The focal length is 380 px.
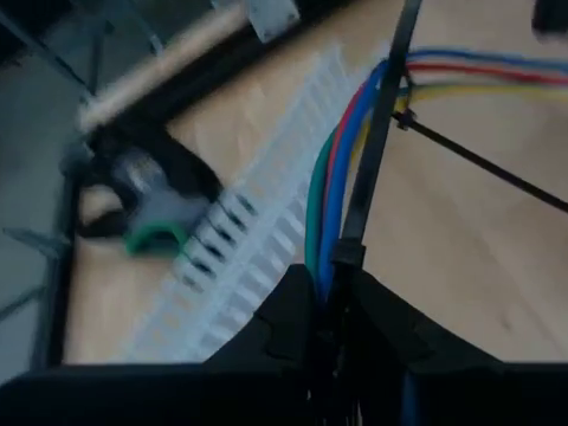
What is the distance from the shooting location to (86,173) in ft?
1.403

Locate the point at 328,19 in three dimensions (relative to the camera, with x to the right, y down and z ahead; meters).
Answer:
(0.048, -0.209, 0.413)

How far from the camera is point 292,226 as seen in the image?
249 mm

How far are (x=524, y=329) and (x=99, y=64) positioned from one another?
3151 millimetres

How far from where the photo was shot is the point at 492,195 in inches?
9.03

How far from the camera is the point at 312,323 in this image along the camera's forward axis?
79 millimetres

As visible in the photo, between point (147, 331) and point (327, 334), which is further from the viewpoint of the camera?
point (147, 331)

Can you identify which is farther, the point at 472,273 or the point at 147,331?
the point at 147,331

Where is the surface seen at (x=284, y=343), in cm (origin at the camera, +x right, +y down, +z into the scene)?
(0.0, 2.2, 6.3)

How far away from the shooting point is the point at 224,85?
0.446 m

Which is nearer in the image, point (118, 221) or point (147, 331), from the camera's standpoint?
point (147, 331)

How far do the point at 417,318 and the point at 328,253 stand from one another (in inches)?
1.18

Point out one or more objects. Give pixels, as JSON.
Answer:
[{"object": "cables", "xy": [333, 178]}]

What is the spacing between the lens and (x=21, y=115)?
121.65 inches

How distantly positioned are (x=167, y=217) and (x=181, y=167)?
0.065m

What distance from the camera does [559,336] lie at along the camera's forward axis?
0.586 ft

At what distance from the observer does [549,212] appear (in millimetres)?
209

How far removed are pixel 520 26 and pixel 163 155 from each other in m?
0.319
